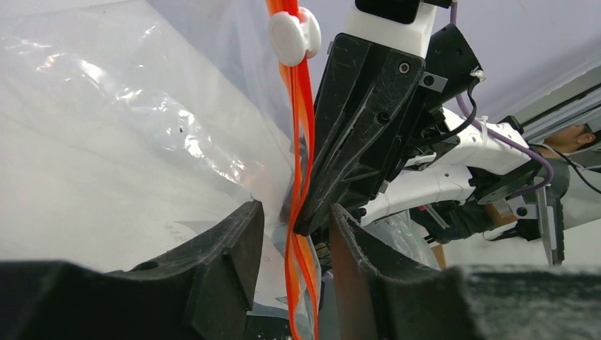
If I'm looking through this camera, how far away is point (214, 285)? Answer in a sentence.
Seen from the camera, point (214, 285) lies at a depth of 75 mm.
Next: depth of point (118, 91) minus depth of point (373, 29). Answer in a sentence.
With point (373, 29) set to zero depth, point (118, 91) sits at 266 mm.
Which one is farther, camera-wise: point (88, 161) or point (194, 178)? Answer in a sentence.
Of point (88, 161) and point (194, 178), the one farther from the camera is point (194, 178).
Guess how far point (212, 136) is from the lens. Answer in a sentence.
Relative to the camera, point (212, 136) sits at a depth of 558 mm.
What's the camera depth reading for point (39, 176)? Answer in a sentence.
The z-distance from the camera to point (39, 176) is 329 mm.
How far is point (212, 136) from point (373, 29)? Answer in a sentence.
As the crow flies, point (212, 136) to point (373, 29) is 424 mm.
